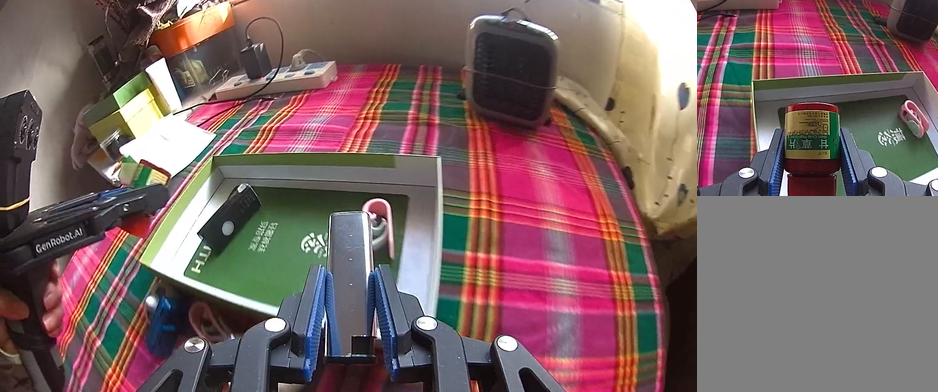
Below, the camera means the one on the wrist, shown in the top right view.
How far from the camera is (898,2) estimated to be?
350 millimetres

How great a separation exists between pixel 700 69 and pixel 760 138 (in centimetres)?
13.4

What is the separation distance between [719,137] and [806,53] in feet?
0.576

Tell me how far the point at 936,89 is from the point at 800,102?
0.249 meters

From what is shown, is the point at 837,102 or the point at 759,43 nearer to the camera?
the point at 837,102

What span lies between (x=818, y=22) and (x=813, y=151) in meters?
0.325

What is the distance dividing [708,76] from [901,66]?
12.18 inches

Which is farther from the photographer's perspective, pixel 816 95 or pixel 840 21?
pixel 840 21

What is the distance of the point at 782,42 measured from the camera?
0.300 m

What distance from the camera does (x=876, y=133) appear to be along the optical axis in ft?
0.757

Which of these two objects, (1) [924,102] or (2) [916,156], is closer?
(2) [916,156]

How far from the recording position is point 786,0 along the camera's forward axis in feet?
1.344

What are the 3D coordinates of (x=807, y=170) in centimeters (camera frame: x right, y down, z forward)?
(-0.4, 3.6, 9.4)

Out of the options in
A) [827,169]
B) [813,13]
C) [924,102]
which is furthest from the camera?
[813,13]

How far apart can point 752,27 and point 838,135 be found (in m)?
0.279

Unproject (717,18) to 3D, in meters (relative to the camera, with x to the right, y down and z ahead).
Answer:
(-0.186, -0.146, 0.319)

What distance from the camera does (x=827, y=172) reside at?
96mm

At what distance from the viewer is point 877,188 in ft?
0.243

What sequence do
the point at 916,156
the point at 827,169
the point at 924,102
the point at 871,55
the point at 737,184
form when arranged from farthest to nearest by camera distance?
the point at 871,55 → the point at 924,102 → the point at 916,156 → the point at 827,169 → the point at 737,184

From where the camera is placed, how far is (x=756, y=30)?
12.17 inches

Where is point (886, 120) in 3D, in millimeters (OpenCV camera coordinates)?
(88, 29, 246)

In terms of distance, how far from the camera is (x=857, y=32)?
1.214 feet

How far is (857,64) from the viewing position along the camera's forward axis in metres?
0.308
